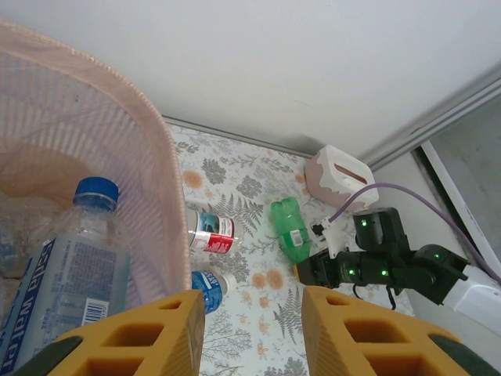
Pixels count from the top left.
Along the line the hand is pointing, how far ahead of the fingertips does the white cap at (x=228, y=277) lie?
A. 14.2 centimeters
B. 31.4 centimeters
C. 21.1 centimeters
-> B. 31.4 centimeters
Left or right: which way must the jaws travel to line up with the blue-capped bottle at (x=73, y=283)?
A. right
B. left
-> B. left
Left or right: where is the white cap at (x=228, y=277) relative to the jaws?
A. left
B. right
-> A. left
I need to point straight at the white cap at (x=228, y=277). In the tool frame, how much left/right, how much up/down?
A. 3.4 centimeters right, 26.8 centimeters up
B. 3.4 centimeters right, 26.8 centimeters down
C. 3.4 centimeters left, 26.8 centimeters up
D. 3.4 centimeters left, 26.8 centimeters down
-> D. 3.4 centimeters left, 26.8 centimeters down
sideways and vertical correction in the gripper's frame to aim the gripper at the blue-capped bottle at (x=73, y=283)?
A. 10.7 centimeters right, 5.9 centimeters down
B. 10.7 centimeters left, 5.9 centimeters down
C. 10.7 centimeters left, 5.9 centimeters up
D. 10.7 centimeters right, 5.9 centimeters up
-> B. 10.7 centimeters left, 5.9 centimeters down
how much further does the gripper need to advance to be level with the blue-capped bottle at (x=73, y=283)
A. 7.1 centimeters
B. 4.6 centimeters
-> A. 7.1 centimeters
